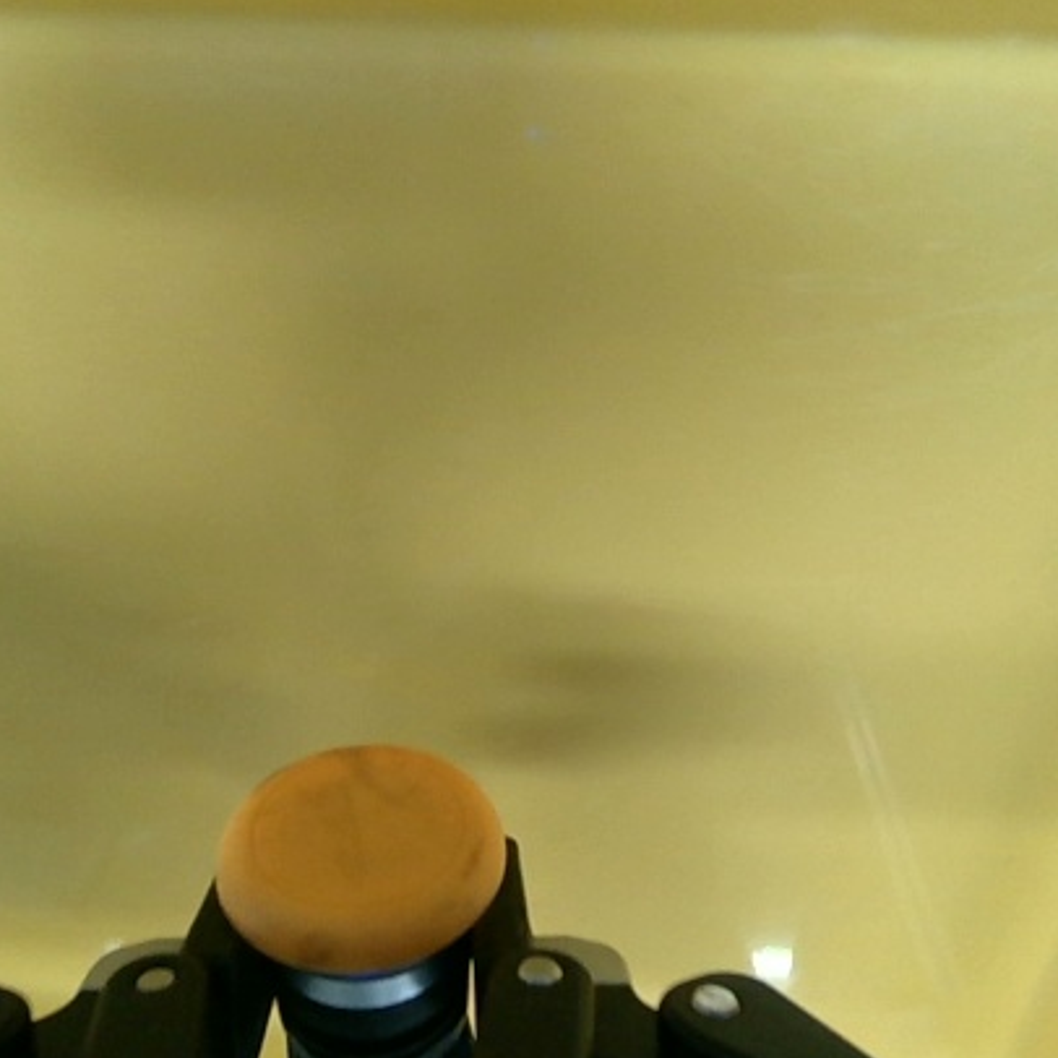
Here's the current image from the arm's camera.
How wide is the yellow button, for grasping purposes?
about 1.5 in
Need to know the nearer one: the yellow button or the shallow yellow plastic tray.
the yellow button
